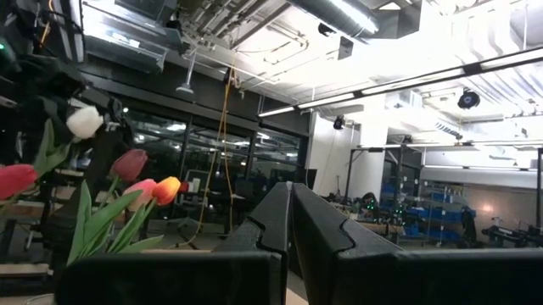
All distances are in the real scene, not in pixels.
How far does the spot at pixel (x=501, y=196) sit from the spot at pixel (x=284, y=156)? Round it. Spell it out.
Twelve feet.

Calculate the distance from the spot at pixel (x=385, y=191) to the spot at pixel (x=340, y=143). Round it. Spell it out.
Four feet.

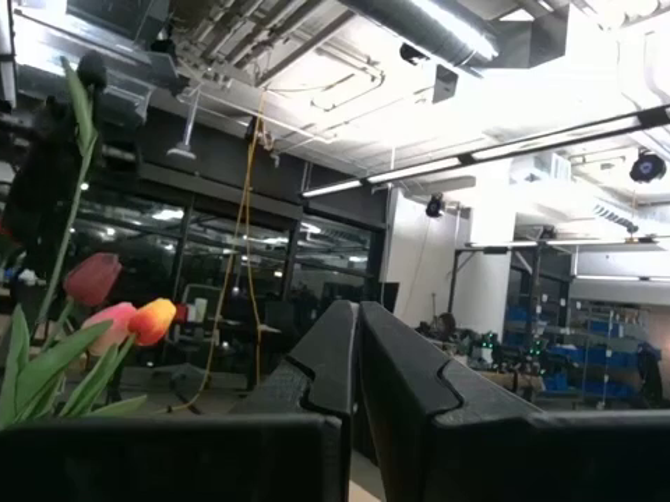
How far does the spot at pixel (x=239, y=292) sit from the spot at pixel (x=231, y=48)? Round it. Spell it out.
Eight feet.

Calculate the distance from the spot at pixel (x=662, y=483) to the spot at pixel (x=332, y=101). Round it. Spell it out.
Thirteen feet.

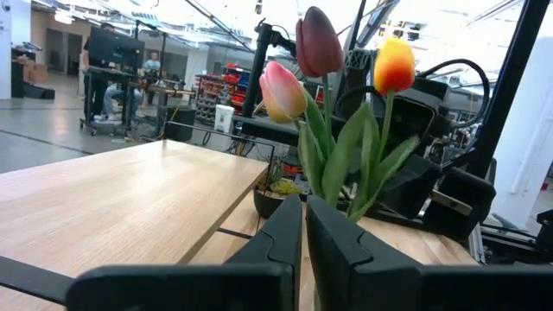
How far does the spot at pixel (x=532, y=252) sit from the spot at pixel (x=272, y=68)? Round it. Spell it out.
Three feet.

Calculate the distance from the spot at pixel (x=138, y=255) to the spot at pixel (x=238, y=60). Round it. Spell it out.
Fourteen feet.

